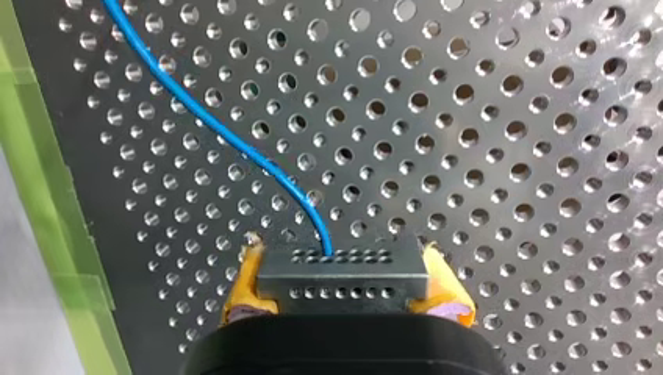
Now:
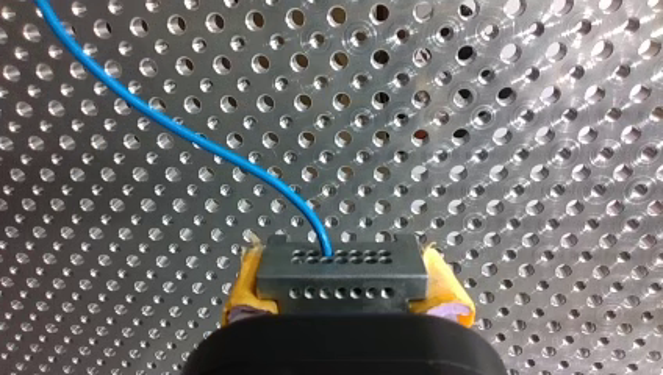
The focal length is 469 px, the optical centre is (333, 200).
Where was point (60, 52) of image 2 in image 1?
[322, 139]
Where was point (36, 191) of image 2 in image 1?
hidden
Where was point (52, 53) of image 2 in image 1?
[315, 142]
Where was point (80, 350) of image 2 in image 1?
out of view
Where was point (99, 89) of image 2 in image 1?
[364, 174]
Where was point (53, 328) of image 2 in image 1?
out of view
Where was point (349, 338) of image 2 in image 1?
on the gripper
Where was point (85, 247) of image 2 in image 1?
hidden
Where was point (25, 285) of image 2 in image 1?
out of view
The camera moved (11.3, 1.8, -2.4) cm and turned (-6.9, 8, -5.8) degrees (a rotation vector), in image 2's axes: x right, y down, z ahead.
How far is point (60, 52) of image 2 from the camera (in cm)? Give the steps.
In image 1: (322, 139)
Lens distortion: small
With the camera's turn undone = (322, 139) rotated by (6.9, -8, 5.8) degrees = (264, 75)
Disparity in x = 264 − 60 = 204 px
Pixels from centre = 264 − 333 = -69 px
Depth = (focal length × move right − pixels from centre × move ahead) / disparity = (469 × 11.3 − (-69) × (-2.4)) / 204 = (5299.7 − 165.6) / 204 = 5134.1 / 204 = 25.2 cm
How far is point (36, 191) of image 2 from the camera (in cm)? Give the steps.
In image 1: hidden, so can't triangulate
Depth ≈ 29.3 cm
